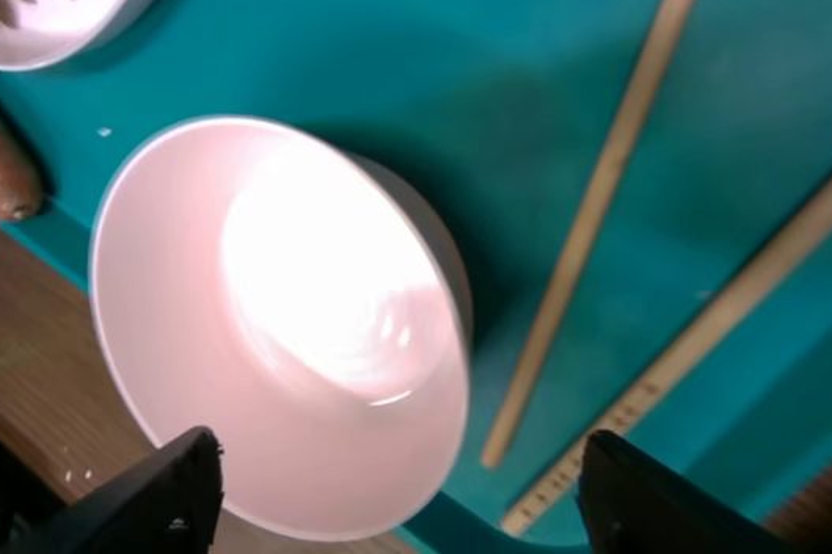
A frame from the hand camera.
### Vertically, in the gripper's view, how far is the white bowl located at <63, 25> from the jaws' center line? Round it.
up 8 centimeters

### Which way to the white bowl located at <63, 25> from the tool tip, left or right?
left

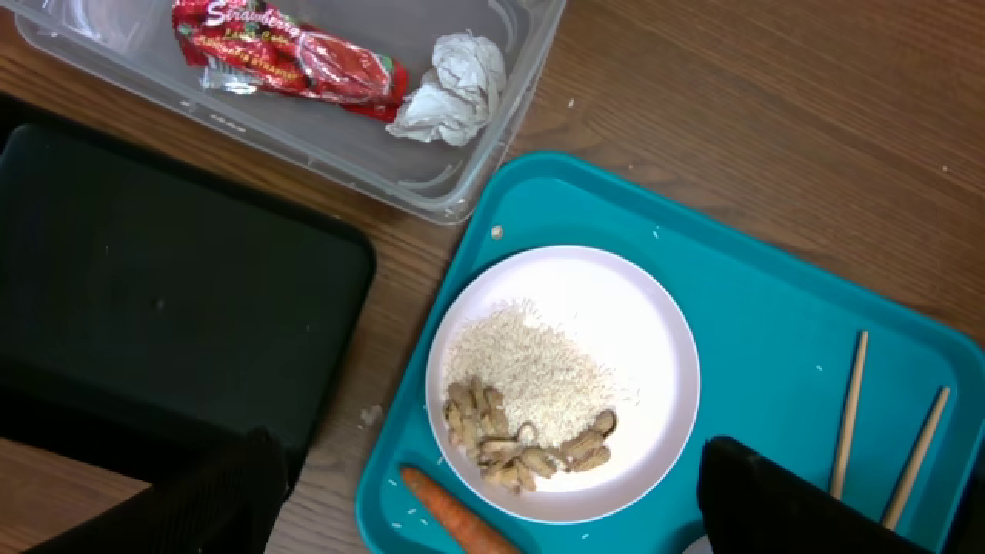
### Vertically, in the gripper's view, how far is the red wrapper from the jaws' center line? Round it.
up 6 centimeters

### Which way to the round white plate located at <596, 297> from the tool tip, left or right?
right

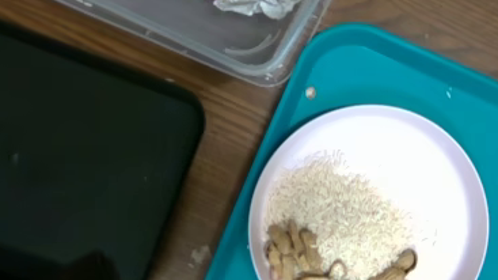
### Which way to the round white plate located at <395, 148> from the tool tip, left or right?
right

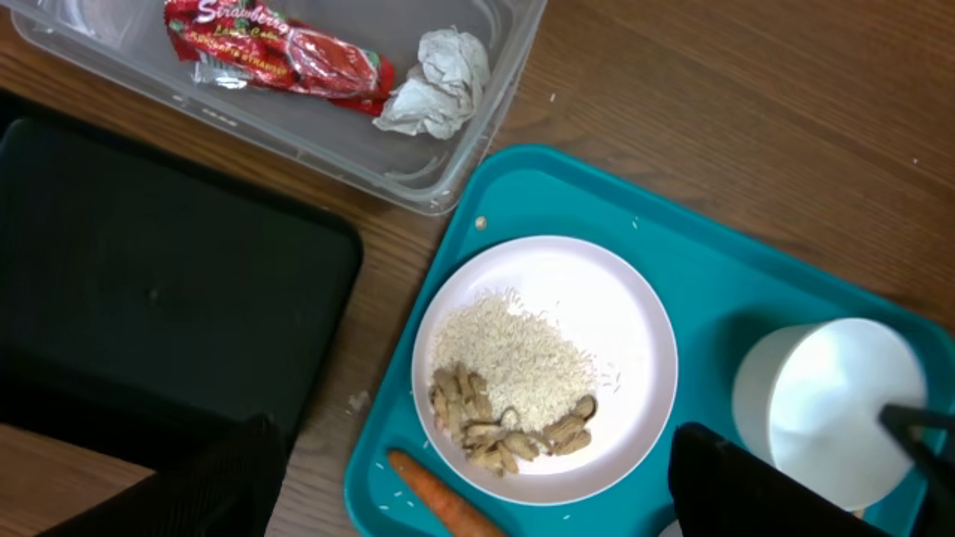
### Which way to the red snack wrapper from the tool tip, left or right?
left

